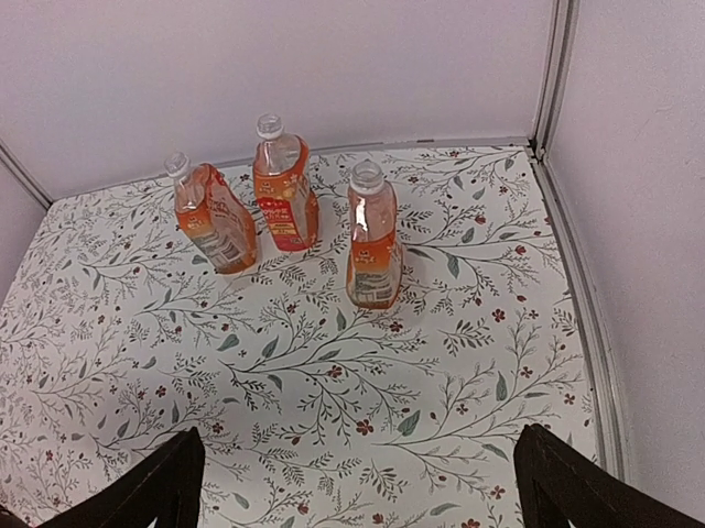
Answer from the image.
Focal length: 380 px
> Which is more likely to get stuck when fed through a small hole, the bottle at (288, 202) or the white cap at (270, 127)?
The bottle
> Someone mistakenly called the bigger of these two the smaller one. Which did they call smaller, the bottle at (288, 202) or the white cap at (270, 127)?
The bottle
